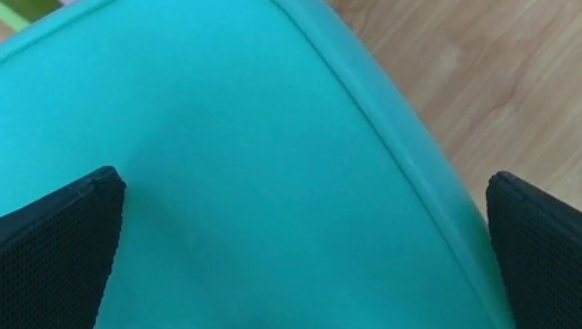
**How far apart are the spot at pixel (265, 79) and the spot at pixel (293, 149) in real space, point to point, in mm? A rough figure will do. Return JSON.**
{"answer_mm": 18}

**how far between the spot at pixel (38, 134) and the spot at pixel (389, 318)
Give it in mm. A rough figure will do. Return JSON.**
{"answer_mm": 100}

**The spot at pixel (293, 149) is less than 100 mm from camera, true? Return JSON.**
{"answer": false}

**camera to the spot at pixel (265, 79) distance pls
Give it in mm. A rough figure will do. Return JSON.**
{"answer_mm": 146}

**Depth ordering question: the spot at pixel (92, 295) in front of the spot at pixel (38, 134) relative to the camera? Return JSON.**
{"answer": true}

**Give the depth of the spot at pixel (389, 318) relative to the camera. Give it in mm. A rough figure will do. Return JSON.**
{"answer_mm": 139}

**Distance of the spot at pixel (164, 170) from camera < 100 mm? Return JSON.**
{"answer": false}

**how far away is the spot at pixel (168, 151) from the camera in this shot
Give it in mm. A rough figure will do. Return JSON.**
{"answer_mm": 153}

